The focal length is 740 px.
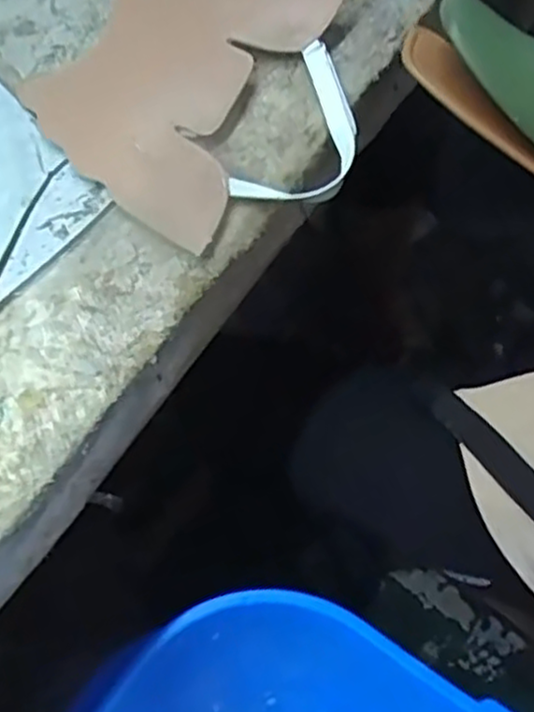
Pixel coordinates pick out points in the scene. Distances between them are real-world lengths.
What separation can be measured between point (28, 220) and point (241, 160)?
4.97 inches

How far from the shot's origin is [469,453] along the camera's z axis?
0.517m

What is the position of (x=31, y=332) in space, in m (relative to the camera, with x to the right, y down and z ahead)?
(-0.125, -0.013, 0.389)

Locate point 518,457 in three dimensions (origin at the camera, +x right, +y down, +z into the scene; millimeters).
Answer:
(170, 68, 509)

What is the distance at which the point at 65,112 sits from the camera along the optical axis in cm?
42.0

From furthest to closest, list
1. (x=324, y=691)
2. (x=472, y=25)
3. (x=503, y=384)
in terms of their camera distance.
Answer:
(x=324, y=691)
(x=503, y=384)
(x=472, y=25)

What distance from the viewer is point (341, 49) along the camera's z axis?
45.3 cm

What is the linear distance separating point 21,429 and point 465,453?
11.81 inches

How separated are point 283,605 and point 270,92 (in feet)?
1.207

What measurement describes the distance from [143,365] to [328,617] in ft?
0.913

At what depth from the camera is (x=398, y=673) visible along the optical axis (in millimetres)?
551

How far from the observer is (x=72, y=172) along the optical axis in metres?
0.417

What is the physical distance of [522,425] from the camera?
0.524 meters

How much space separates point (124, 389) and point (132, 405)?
0.78 inches

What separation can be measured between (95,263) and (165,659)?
0.995 ft

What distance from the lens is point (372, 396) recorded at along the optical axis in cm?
57.6

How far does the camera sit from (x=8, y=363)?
38.4cm

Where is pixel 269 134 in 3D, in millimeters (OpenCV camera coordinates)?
(2, -132, 434)

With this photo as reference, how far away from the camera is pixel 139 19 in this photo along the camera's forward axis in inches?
17.90

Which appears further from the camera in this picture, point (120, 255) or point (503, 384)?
point (503, 384)

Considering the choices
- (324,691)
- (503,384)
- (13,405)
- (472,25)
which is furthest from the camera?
(324,691)

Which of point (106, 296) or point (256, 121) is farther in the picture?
point (256, 121)
